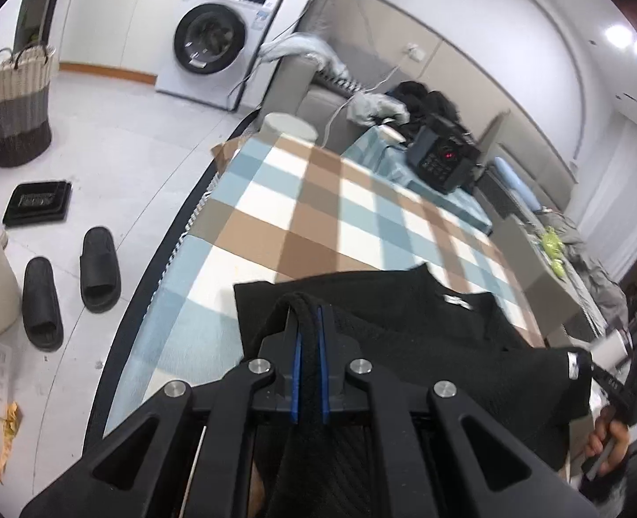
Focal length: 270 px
**Point x=198, y=218 and the checked tabletop at x=318, y=204: how much farther off is the second one? (in centimeters) A rough figure will do. Format: JSON**
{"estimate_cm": 13}

**Depth of point x=242, y=153 from the viewer? (in centimeters) A rough figure will do. Format: JSON**
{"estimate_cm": 43}

**Which has the lower depth value, point x=323, y=44 or point x=104, y=270? Format: JSON**
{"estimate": "point x=104, y=270"}

**Please give distance of the checked tabletop at x=318, y=204 from point x=198, y=218. (in centimeters) A rough figure will do. Format: JSON**
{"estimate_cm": 19}

**As seen in the photo, which lies farther from the camera: point x=101, y=147 or point x=482, y=78? Format: JSON**
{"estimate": "point x=482, y=78"}

